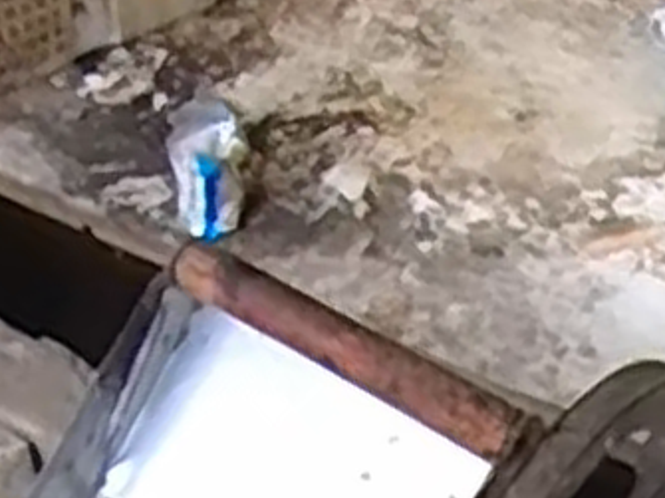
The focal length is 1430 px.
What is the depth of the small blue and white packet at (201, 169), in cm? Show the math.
Endpoints: (195, 98), (219, 238)
Physical size ≈ 11.4 cm
Apparent size = √((219 − 195)² + (238 − 98)²) = 142 px
Depth = focal length × physical size / apparent size = 1430 × 11.4 / 142 = 114.8 cm
